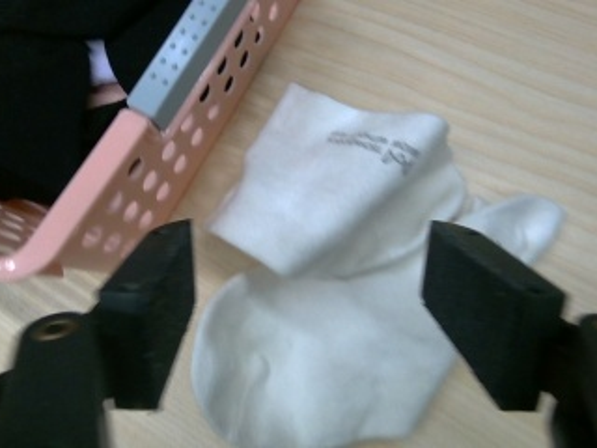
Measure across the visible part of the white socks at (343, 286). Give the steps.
Actual size ~ 12.5 cm
Opposite edges: (224, 198), (451, 366)
Apparent size = sqrt((451 - 224)**2 + (366 - 198)**2) = 282 px
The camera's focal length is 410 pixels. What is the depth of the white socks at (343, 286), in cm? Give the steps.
Depth = focal length * actual size / apparent size = 410 * 12.5 / 282 = 18.2 cm
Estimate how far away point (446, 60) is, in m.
0.205
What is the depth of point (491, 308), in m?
0.074
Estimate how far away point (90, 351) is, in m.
0.060
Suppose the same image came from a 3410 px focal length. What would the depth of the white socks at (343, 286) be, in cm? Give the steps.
Depth = focal length * actual size / apparent size = 3410 * 12.5 / 282 = 151.2 cm
